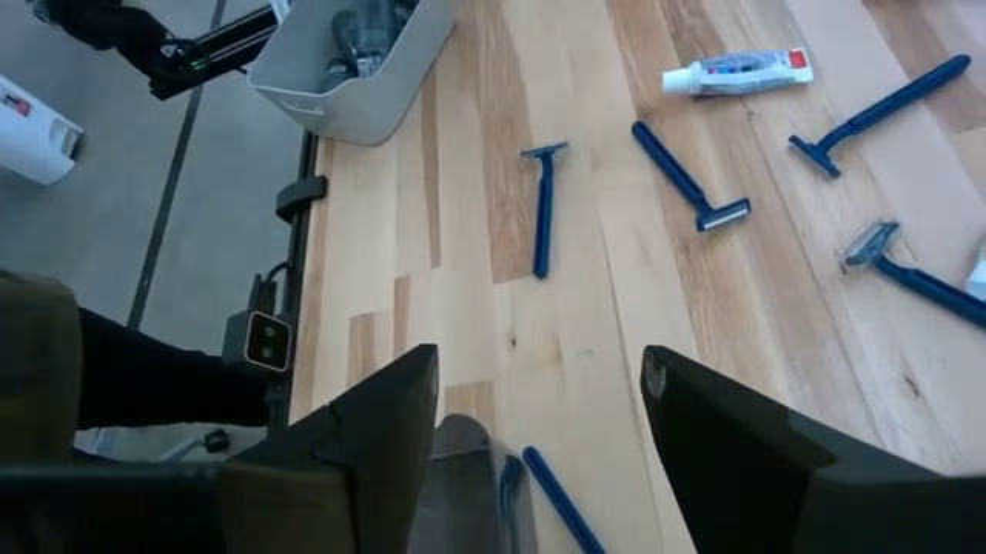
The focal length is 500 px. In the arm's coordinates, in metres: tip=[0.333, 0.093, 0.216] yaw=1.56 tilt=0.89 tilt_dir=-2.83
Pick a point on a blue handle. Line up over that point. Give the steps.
Blue handle: pixel (922, 283)
Where the gripper would land: (648, 471)
Offset right in the image ≈ 0.164 m
Offset up in the image ≈ 0.094 m
Image right, in the arm's axes = (cos(yaw), sin(yaw)) = (cos(1.56), sin(1.56)) = (0.011, 1.000)
Image up, in the arm's axes = (-sin(yaw), cos(yaw)) = (-1.000, 0.011)
Move = offset right × image right + offset up × image up = 0.164 × (0.011, 1.000) + 0.094 × (-1.000, 0.011) = (-0.092, 0.165) m
Goal = tip + move = (0.333, 0.093) + (-0.092, 0.165) = (0.241, 0.258) m
Distance to move = √((-0.092)² + 0.165²) = 0.189 m
Lined up already (within 0.02 m)? 0.189 ≥ 0.02, so no
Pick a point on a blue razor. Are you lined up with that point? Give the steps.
Blue razor: pixel (714, 217)
Where the gripper would land: (648, 471)
Offset right in the image ≈ 0.065 m
Offset up in the image ≈ 0.156 m
Image right, in the arm's axes = (cos(yaw), sin(yaw)) = (cos(1.56), sin(1.56)) = (0.011, 1.000)
Image up, in the arm's axes = (-sin(yaw), cos(yaw)) = (-1.000, 0.011)
Move = offset right × image right + offset up × image up = 0.065 × (0.011, 1.000) + 0.156 × (-1.000, 0.011) = (-0.155, 0.067) m
Goal = tip + move = (0.333, 0.093) + (-0.155, 0.067) = (0.178, 0.160) m
Distance to move = √((-0.155)² + 0.067²) = 0.169 m
Lined up (within 0.02 m)? 0.169 ≥ 0.02, so no
